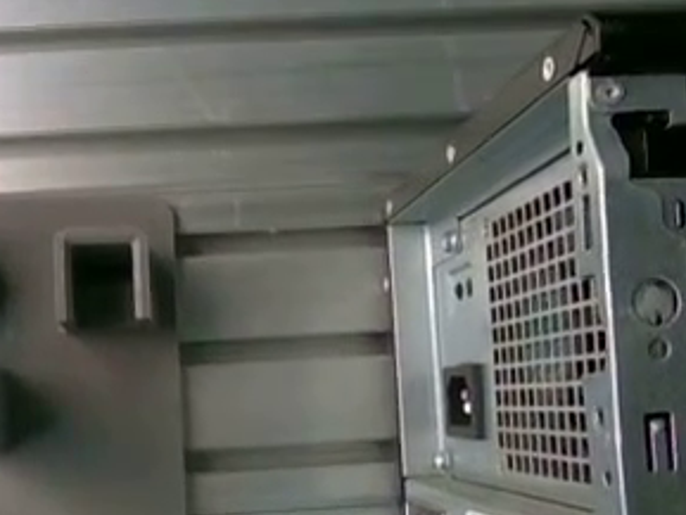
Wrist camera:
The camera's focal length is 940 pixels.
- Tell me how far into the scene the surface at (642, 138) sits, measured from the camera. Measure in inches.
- 7.8 in
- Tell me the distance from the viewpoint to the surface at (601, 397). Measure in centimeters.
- 19.1 cm
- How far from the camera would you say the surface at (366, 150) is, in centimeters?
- 36.4 cm
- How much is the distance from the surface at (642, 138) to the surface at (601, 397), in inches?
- 2.0 in
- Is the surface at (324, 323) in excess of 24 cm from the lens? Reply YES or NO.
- YES
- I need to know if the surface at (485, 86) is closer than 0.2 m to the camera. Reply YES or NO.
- NO
